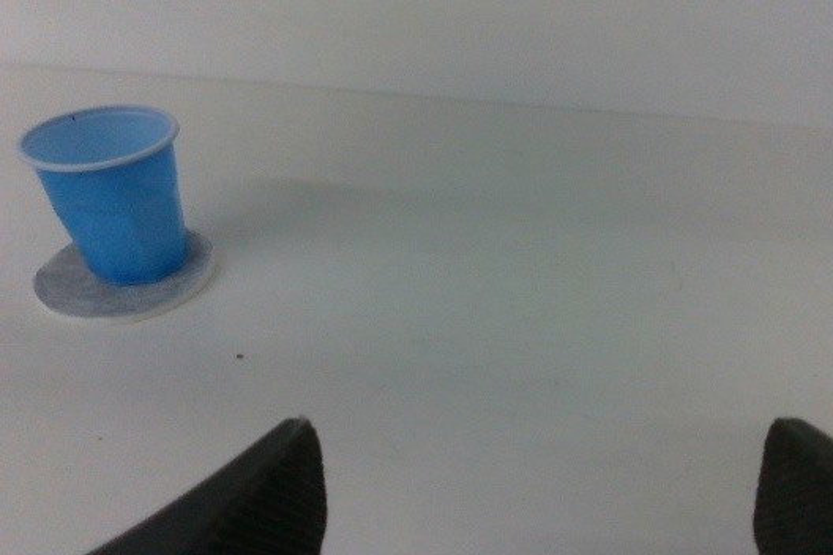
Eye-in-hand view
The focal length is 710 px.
What's your best estimate of how long the cup at (111,193) is, in centimeters? Number only.

9.0

